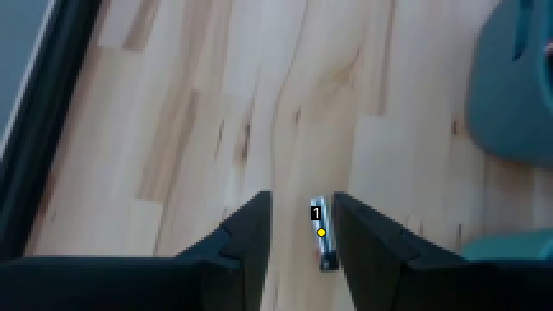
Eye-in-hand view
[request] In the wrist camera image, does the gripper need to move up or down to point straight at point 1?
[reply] down
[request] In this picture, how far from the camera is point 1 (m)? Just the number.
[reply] 0.194
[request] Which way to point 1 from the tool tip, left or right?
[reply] right
